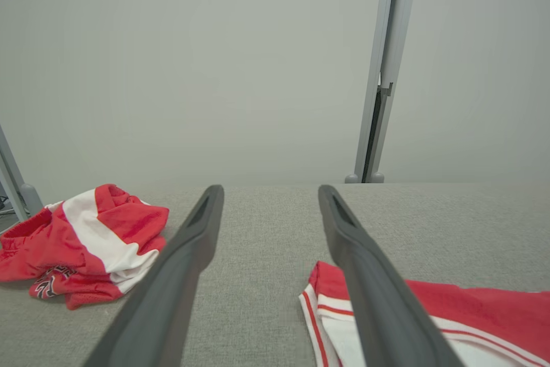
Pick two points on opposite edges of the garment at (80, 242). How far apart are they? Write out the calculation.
Actual size ≈ 12.0 cm
Edges: (58, 294), (107, 184)
Size in the image = √((107 - 58)² + (294 - 184)²) = 120 px
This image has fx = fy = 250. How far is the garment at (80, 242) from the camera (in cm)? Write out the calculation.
Depth = focal length · actual size / size in the image = 250 · 12.0 / 120 = 25.0 cm
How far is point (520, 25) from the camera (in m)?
0.588
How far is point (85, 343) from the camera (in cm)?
19.1
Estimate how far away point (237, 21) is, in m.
0.585
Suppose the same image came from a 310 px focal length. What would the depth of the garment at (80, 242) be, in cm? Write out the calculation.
Depth = focal length · actual size / size in the image = 310 · 12.0 / 120 = 31.0 cm
